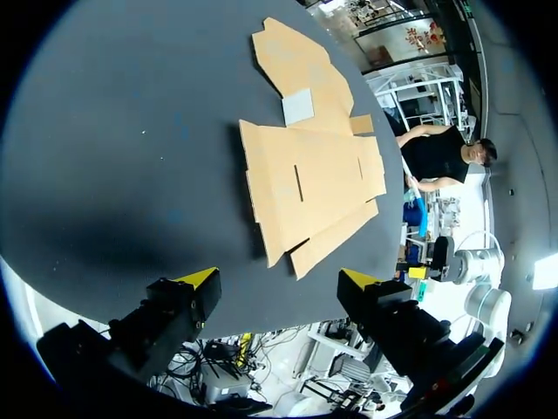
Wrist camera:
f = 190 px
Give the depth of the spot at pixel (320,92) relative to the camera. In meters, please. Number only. 0.261
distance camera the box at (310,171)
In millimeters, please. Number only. 233
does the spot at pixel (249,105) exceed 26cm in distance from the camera no
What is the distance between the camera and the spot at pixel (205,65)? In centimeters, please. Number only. 13.5
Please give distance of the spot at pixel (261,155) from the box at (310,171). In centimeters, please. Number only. 8.2
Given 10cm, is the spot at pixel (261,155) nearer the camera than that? no
